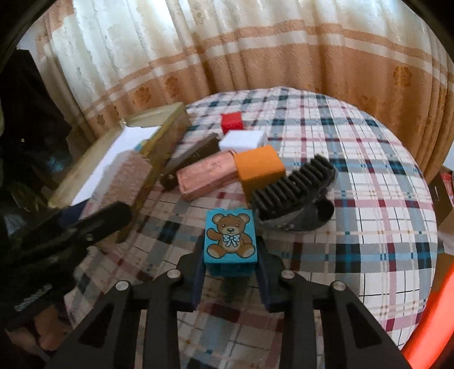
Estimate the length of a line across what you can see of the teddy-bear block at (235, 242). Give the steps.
True size ≈ 3.1 cm
Edge pixels: (204, 242), (256, 242)
Apparent size = 256 − 204 = 52 px
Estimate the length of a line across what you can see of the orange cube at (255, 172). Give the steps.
True size ≈ 3.8 cm
Edge pixels: (239, 179), (283, 163)
Apparent size = √((283 − 239)² + (179 − 163)²) = 47 px
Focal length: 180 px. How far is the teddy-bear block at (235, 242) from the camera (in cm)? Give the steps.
Depth = focal length × true size / apparent size = 180 × 3.1 / 52 = 10.7 cm
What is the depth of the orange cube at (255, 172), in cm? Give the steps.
Depth = focal length × true size / apparent size = 180 × 3.8 / 47 = 14.6 cm
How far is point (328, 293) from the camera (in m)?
0.062
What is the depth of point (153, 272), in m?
0.138
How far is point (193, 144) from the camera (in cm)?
27.7
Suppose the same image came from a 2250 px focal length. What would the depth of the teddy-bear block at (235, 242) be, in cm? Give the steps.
Depth = focal length × true size / apparent size = 2250 × 3.1 / 52 = 134.1 cm
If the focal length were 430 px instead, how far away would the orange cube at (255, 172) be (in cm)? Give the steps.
Depth = focal length × true size / apparent size = 430 × 3.8 / 47 = 34.8 cm
